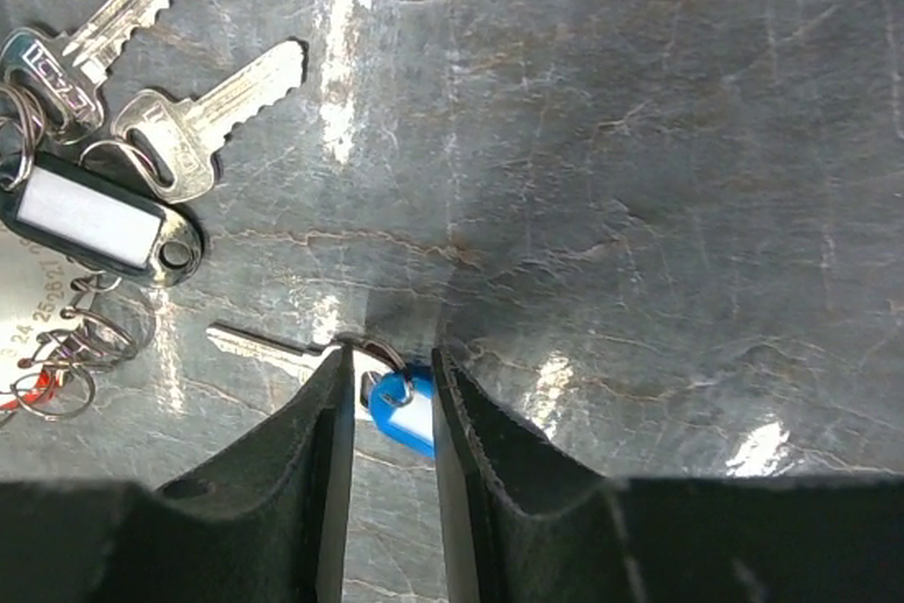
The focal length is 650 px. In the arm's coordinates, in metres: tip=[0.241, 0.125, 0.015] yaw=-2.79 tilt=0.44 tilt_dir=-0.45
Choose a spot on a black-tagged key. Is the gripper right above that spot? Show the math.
Black-tagged key: at (66, 207)
Spot straight below the gripper: (400, 350)
Error right in the picture ≈ -0.074 m
Error up in the picture ≈ 0.033 m
Picture right, in the arm's axes = (cos(yaw), sin(yaw)) = (cos(-2.79), sin(-2.79)) = (-0.939, -0.344)
Picture up, in the arm's axes = (-sin(yaw), cos(yaw)) = (0.344, -0.939)
Move = error right · picture right + error up · picture up = -0.074 · (-0.939, -0.344) + 0.033 · (0.344, -0.939) = (0.081, -0.006) m
Goal = tip + move = (0.241, 0.125) + (0.081, -0.006) = (0.322, 0.119) m
Distance to move = √(0.081² + (-0.006)²) = 0.081 m
Lined up (within 0.02 m)? 0.081 ≥ 0.02, so no
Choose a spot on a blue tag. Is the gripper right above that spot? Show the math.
Blue tag: at (401, 419)
Spot straight below the gripper: (400, 350)
Error right in the picture ≈ 0.002 m
Error up in the picture ≈ -0.018 m
Picture right, in the arm's axes = (cos(yaw), sin(yaw)) = (cos(-2.79), sin(-2.79)) = (-0.939, -0.344)
Picture up, in the arm's axes = (-sin(yaw), cos(yaw)) = (0.344, -0.939)
Move = error right · picture right + error up · picture up = 0.002 · (-0.939, -0.344) + (-0.018) · (0.344, -0.939) = (-0.008, 0.016) m
Goal = tip + move = (0.241, 0.125) + (-0.008, 0.016) = (0.233, 0.141) m
Distance to move = √((-0.008)² + 0.016²) = 0.018 m
Lined up (within 0.02 m)? 0.018 < 0.02, so yes
